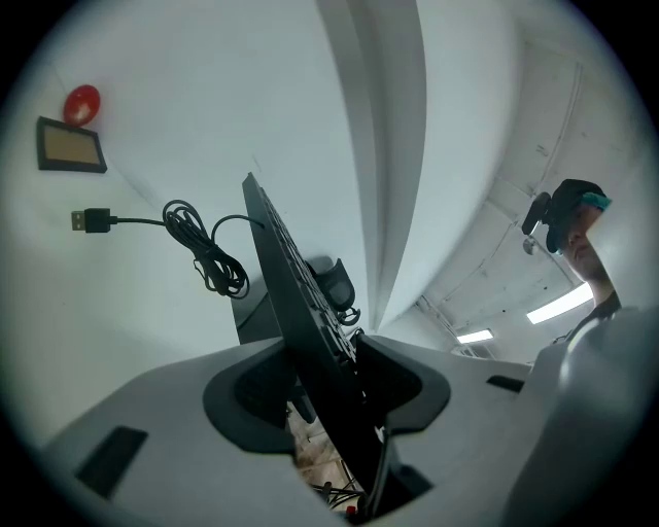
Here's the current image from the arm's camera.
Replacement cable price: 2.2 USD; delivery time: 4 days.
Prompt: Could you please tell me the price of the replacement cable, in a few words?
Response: 2.2 USD

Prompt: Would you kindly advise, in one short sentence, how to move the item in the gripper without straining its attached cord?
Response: Please lift it slowly and keep the cord slack so that it doesn't snag or pull.

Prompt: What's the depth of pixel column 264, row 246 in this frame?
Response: Approx. 13.0 centimetres.

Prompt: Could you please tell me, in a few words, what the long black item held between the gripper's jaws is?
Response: A computer keyboard

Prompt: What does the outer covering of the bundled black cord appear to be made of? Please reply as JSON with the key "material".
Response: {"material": "plastic or rubber"}

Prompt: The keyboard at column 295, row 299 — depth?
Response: Approx. 10.7 centimetres.

